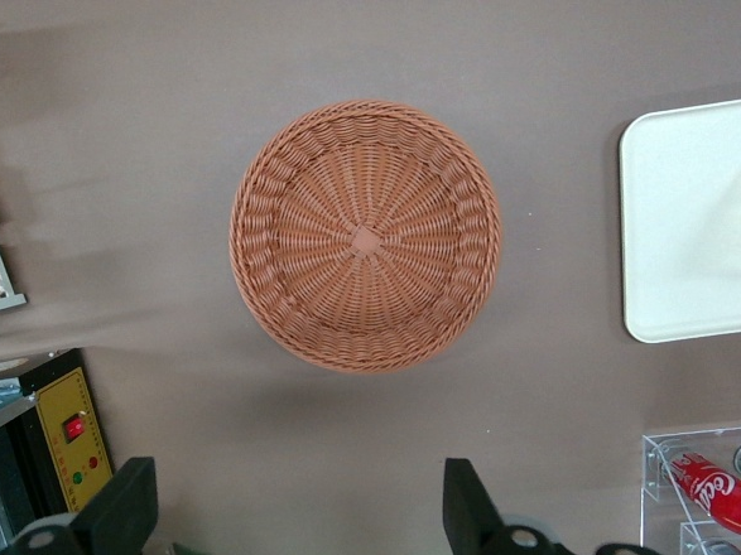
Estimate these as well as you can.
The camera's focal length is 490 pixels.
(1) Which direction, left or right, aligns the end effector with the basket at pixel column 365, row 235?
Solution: right
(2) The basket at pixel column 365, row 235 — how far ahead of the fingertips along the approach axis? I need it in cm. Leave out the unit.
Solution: 41.9
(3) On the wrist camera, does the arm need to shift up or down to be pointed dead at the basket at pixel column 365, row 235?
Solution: up
